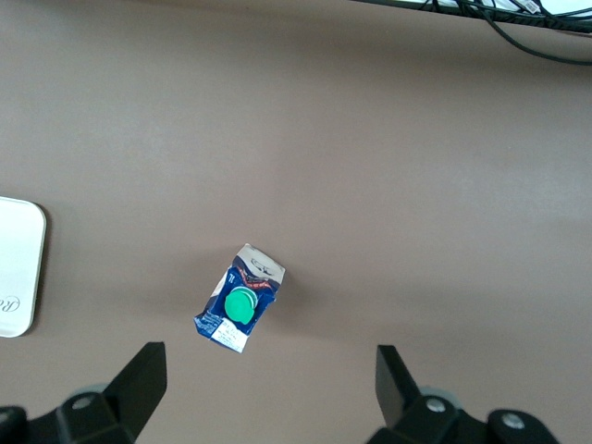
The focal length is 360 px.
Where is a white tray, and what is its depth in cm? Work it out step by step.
Pixel: (21, 217)
Endpoints: (23, 201), (23, 333)
Size in pixels = 333 - 201 = 132 px
Physical size ~ 21.2 cm
Distance from the camera = focal length * physical size / size in pixels = 360 * 21.2 / 132 = 57.8 cm
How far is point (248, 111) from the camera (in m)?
0.548
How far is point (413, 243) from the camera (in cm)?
55.7
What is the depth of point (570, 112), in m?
0.542
